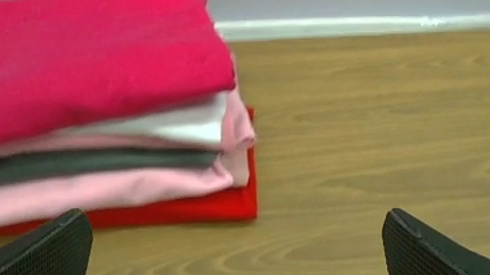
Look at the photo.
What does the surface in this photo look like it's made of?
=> Brown wood grain
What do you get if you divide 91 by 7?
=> 13
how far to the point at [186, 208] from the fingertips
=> 34.1 cm
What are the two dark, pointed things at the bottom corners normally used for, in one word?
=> Gripping
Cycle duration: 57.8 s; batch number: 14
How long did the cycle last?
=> 57.8 seconds
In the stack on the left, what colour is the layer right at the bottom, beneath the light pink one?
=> Red
